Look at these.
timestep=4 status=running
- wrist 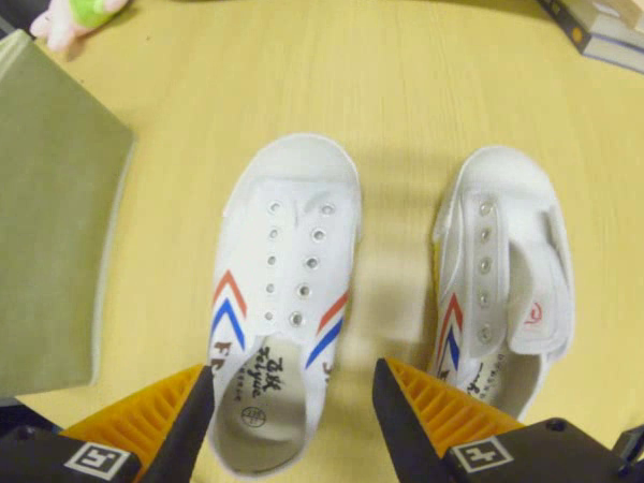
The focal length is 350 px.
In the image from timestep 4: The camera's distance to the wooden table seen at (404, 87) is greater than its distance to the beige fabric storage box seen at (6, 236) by 116 millimetres.
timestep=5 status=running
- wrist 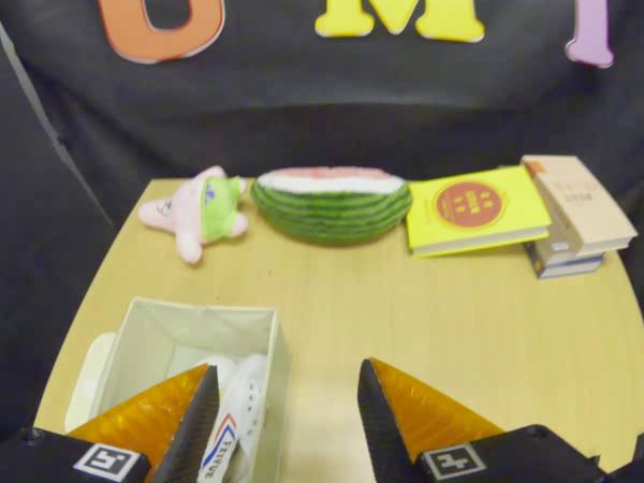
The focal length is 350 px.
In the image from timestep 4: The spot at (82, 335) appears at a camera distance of 230 millimetres.
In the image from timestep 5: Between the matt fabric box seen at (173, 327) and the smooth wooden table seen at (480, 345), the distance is 466 millimetres.
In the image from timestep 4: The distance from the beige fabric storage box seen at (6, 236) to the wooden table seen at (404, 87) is 327 millimetres.
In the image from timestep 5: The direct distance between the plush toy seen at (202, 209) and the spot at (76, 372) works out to 429 millimetres.
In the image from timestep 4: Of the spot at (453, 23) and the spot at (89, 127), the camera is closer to the spot at (89, 127).
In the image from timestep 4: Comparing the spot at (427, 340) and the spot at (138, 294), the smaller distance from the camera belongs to the spot at (427, 340).
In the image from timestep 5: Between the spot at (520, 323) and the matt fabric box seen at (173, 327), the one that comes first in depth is the matt fabric box seen at (173, 327).
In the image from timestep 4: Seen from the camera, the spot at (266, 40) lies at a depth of 307 millimetres.
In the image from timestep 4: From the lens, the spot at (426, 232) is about 239 millimetres away.
